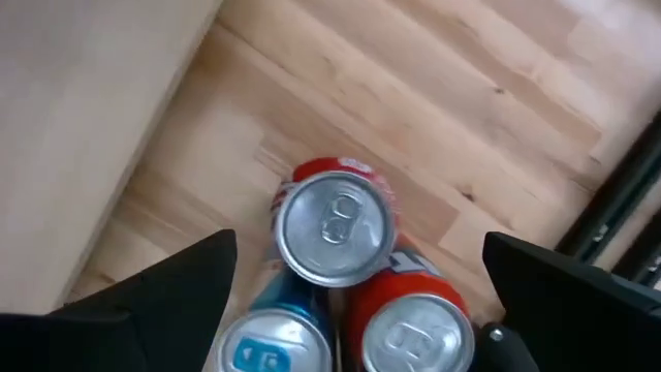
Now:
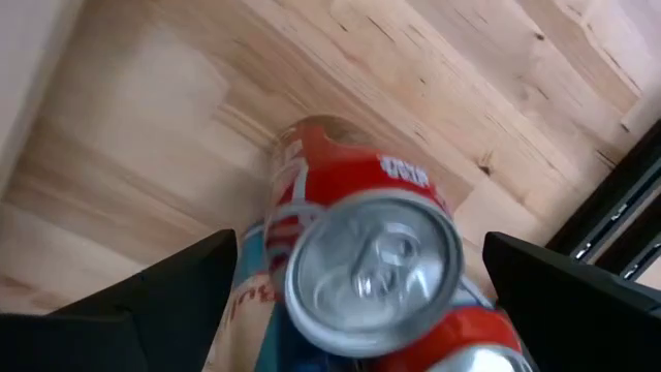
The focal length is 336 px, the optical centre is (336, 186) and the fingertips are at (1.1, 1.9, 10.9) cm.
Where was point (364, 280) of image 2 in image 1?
[326, 233]
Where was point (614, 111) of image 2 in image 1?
[580, 146]
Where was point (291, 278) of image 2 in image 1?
[281, 229]
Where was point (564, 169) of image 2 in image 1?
[543, 197]
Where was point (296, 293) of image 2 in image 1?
[285, 239]
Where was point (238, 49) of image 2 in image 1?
[270, 110]
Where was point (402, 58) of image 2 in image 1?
[388, 110]
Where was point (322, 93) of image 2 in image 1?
[329, 138]
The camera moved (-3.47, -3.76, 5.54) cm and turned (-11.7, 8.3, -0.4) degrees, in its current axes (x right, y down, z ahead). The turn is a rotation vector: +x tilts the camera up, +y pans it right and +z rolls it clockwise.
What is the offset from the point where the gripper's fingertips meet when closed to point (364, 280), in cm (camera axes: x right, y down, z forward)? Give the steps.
Match in image 1: (326, 233)
Lens distortion: small
With the camera's turn undone = (326, 233) rotated by (11.7, -8.3, 0.4) degrees = (277, 164)
Shift in y = 164 - 280 = -116 px
Pixels from centre = 164 - 186 = -22 px
Depth = (focal length · move down - pixels from centre · move ahead) / shift = (336 · (-3.76) - (-22) · 5.54) / (-116) = (-1263.36 - (-121.88)) / (-116) = -1141.48 / (-116) = 9.8 cm
Right of the camera = (x - centre x) · depth / focal length = (364 - 336) · 9.8 / 336 = 0.8 cm
Down from the camera = (y - centre y) · depth / focal length = (280 - 186) · 9.8 / 336 = 2.7 cm
Offset = (right, down, depth) - fingertips = (0.8, 2.7, 9.8) - (1.1, 1.9, 10.9) = (-0.3, 0.8, -1.1) cm
Between the fingers? yes
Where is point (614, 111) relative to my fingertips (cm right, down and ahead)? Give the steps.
Match in image 1: (580, 146)
Lens distortion: small
With the camera's turn undone = (580, 146) rotated by (11.7, -8.3, 0.4) degrees = (521, 82)
Shift in x = 521 - 614 = -93 px
Pixels from centre = 521 - 336 = 185 px
Depth = (focal length · move right - pixels from centre · move ahead) / shift = (336 · (-3.47) - 185 · 5.54) / (-93) = (-1165.92 - 1024.9) / (-93) = -2190.82 / (-93) = 23.6 cm
Right of the camera ≈ 19.7 cm
Down from the camera ≈ -5.3 cm
Offset = (right, down, depth) - fingertips = (19.7, -5.3, 23.6) - (1.1, 1.9, 10.9) = (18.6, -7.2, 12.7) cm
Between the fingers? no
